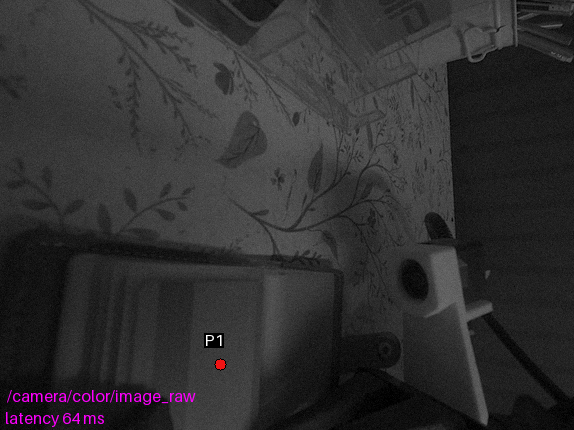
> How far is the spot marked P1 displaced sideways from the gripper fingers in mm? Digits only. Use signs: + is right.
-40
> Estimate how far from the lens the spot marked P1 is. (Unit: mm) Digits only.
119
